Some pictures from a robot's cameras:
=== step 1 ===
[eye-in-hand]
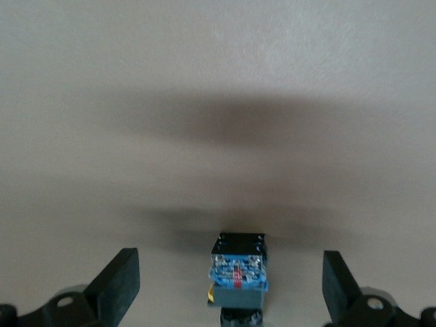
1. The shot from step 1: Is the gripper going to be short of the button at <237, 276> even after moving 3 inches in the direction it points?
No.
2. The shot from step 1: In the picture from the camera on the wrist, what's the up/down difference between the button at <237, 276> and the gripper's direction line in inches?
1.1 inches down.
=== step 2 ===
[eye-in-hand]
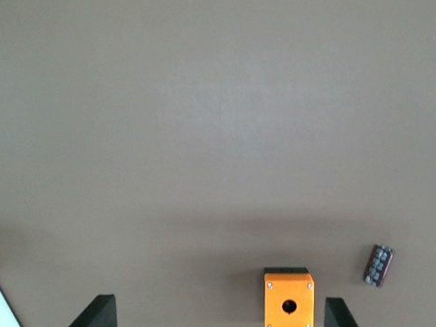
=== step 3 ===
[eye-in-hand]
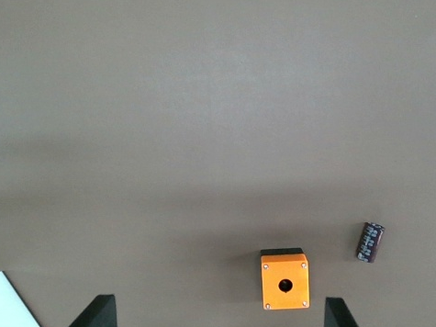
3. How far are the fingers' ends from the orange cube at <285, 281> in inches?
16.9 inches.
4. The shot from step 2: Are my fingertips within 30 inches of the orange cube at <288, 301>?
Yes.
